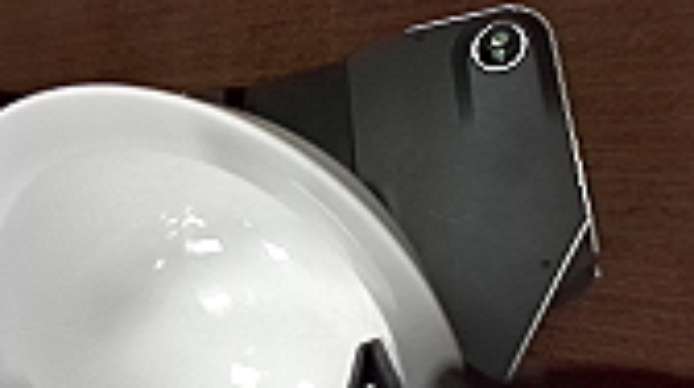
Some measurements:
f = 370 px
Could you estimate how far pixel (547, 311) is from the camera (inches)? In this image, the depth of pixel (547, 311) is roughly 15.2 inches.
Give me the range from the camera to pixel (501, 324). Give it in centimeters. Pixel (501, 324) sits 35.6 centimeters from the camera.
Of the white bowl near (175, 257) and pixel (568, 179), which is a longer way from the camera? In this photo, of the white bowl near (175, 257) and pixel (568, 179), the more distant one is pixel (568, 179).
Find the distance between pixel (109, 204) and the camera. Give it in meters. The camera sees pixel (109, 204) at a depth of 0.150 meters.
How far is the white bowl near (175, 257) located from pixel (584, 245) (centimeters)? The distance separating the white bowl near (175, 257) and pixel (584, 245) is roughly 35.1 centimeters.
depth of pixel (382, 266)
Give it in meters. Pixel (382, 266) has a depth from the camera of 0.131 meters.
